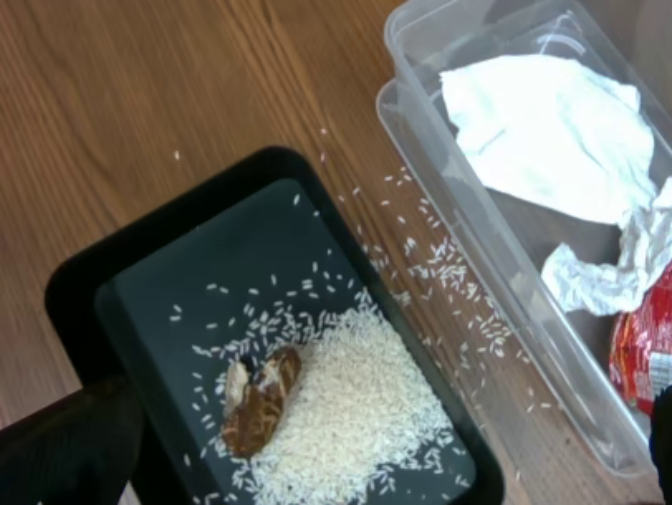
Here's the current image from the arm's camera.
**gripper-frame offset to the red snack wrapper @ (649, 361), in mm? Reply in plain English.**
Using the gripper's own axes, the move from the fingertips to the red snack wrapper @ (649, 361) is 168 millimetres right, 172 millimetres down and 209 millimetres forward.

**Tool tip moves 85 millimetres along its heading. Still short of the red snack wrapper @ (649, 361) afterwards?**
Yes

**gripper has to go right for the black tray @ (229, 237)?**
No

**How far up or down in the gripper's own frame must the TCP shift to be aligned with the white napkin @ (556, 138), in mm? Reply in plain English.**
The up/down offset of the white napkin @ (556, 138) from the tool axis, in the end effector's frame, is 48 millimetres down.

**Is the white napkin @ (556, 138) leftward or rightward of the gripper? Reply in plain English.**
The white napkin @ (556, 138) is positioned to the gripper's right.

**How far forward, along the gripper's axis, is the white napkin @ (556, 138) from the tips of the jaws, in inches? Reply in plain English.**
The forward distance from the fingertips along the approach axis to the white napkin @ (556, 138) is 12.0 inches.

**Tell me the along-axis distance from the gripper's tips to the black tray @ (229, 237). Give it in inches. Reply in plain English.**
For the fingertips to be even with the black tray @ (229, 237), the arm must advance 10.5 inches.

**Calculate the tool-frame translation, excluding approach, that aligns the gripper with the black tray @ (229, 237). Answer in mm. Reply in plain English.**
In gripper coordinates, pointing the fingers straight at the black tray @ (229, 237) calls for a shift of 122 millimetres left and 110 millimetres down.

